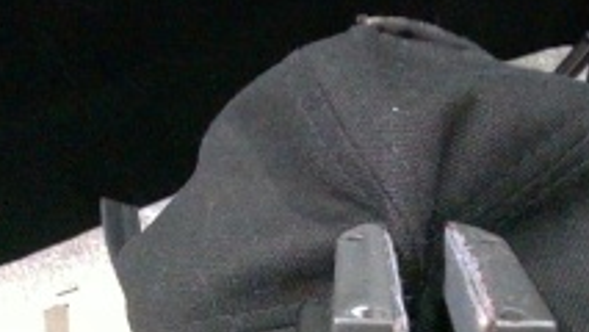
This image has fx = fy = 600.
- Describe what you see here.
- A dark, woven fabric item with stitched seams lies on a pale surface, close to a pair of gripper jaws, with a black area behind it.
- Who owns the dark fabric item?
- The photo can't tell me who owns it.
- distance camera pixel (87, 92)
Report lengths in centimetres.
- Close to 107 cm.
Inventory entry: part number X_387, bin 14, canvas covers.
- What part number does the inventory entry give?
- The part number given is X_387.
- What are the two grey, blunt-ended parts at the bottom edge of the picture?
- The gripper's fingers.
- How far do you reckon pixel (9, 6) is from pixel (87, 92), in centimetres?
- ~18 cm
